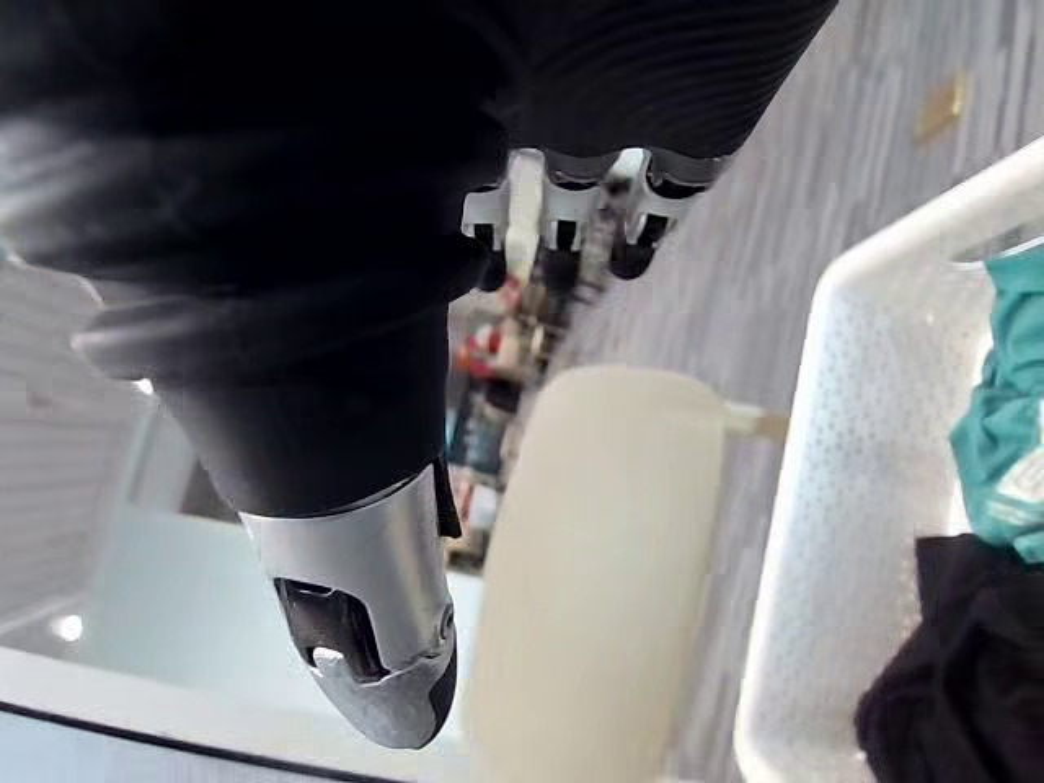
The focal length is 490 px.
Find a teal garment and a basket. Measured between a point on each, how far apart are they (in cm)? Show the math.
Teal garment: pixel (999, 439), depth ≈ 27.9 cm
Basket: pixel (898, 341), depth ≈ 33.6 cm
Difference in the image plane ≈ 6.5 cm
Depth difference = 33.6 - 27.9 = 5.7 cm
Total distance = √(difference in the image plane² + depth difference²) = √(6.5² + 5.7²) = 8.6 cm
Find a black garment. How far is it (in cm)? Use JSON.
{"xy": [951, 713], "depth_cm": 24.4}
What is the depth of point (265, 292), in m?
0.052
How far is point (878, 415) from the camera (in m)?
0.331
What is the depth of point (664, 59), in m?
0.068
